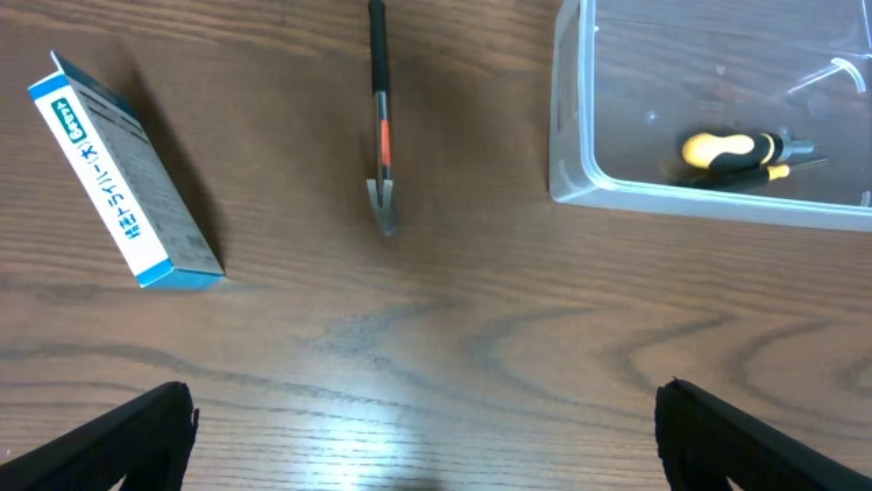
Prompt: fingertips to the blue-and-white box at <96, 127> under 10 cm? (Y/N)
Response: N.

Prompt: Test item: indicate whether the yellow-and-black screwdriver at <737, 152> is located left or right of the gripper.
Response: Hmm, right.

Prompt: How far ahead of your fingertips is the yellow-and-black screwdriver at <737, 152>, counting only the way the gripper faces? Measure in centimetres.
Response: Something like 27.0 cm.

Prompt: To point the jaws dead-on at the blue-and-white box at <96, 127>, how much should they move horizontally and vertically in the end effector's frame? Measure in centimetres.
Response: Move the gripper 19.7 cm left and 2.3 cm up.

